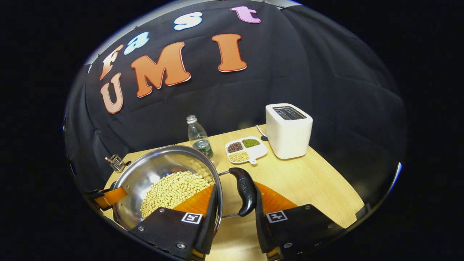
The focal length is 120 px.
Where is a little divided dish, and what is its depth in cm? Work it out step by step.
Position in the image: (245, 149)
Edges: (227, 157), (265, 146)
Span in pixels = sqrt((265 - 227)^2 + (157 - 146)^2) = 40 px
Actual span: about 15.9 cm
Depth = focal length * actual span / span in pixels = 120 * 15.9 / 40 = 47.7 cm
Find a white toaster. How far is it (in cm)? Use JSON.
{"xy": [289, 122], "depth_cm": 31.2}
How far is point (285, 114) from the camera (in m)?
0.377
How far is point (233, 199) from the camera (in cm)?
27.4
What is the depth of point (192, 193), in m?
0.166
